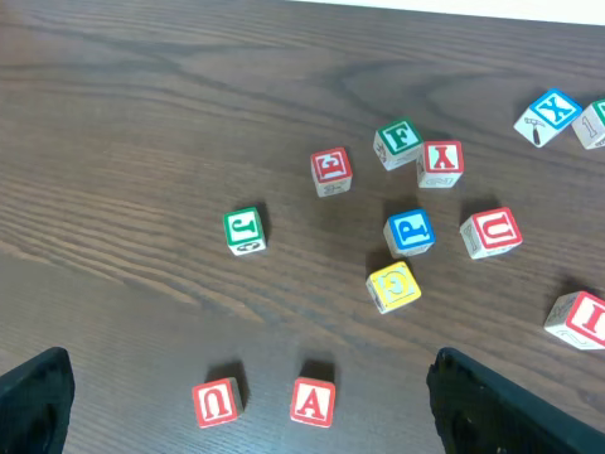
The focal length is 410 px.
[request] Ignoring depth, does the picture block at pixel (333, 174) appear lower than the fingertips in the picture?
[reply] No.
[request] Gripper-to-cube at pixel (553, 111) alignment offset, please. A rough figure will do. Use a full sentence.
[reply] Centering the claw on the cube at pixel (553, 111) means moving it 257 millimetres right and 10 millimetres up.
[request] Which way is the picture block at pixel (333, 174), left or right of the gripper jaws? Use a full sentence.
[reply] The side of the gripper that the picture block at pixel (333, 174) is on is the right.
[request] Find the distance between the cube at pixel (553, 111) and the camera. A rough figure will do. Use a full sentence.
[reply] From the viewpoint of this photo, the cube at pixel (553, 111) is 340 millimetres away.
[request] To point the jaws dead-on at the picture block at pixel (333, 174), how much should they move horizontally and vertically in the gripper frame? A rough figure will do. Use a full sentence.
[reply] The in-plane displacement from the gripper axis to the picture block at pixel (333, 174) amounts to 74 millimetres right and 43 millimetres down.
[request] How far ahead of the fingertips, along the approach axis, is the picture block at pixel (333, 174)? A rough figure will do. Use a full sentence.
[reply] Along the tool axis, the picture block at pixel (333, 174) sits beyond the tool tip by 268 millimetres.
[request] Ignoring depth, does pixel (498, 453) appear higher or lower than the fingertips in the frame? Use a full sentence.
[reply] In the frame, pixel (498, 453) appears lower than the fingertips.
